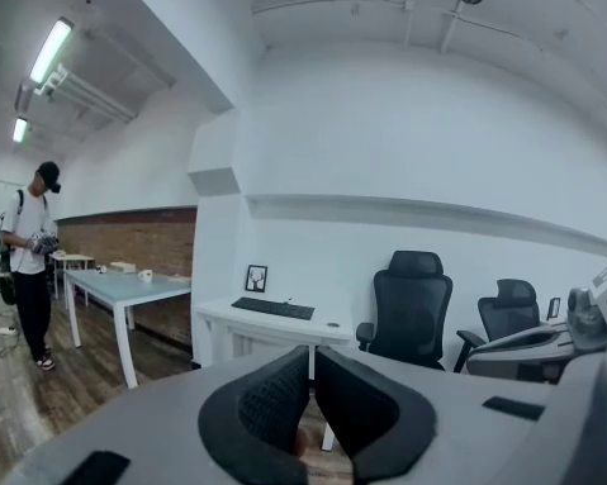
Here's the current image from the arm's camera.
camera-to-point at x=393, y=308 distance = 109.7 centimeters
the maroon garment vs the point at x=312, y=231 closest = Not in frame
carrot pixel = Not in the image
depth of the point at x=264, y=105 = 138.4 centimeters
